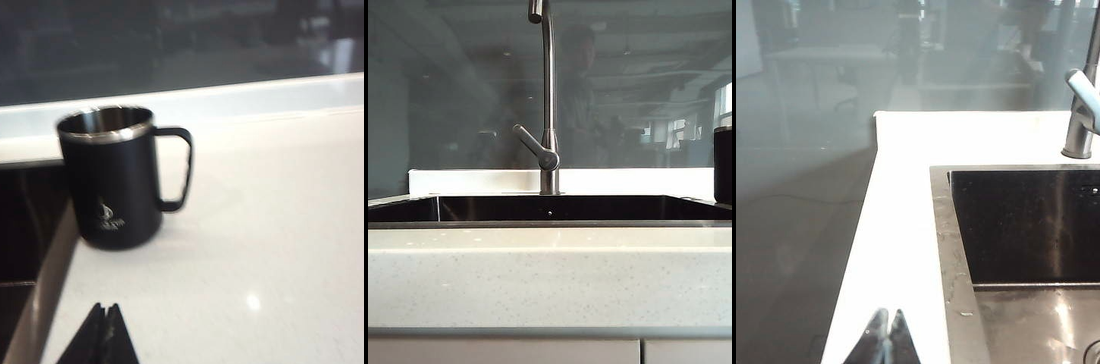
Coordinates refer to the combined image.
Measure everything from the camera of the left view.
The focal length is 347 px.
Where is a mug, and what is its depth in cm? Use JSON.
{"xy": [112, 177], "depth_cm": 27.3}
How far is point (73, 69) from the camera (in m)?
0.575
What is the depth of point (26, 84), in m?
0.586
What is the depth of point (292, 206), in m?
0.348
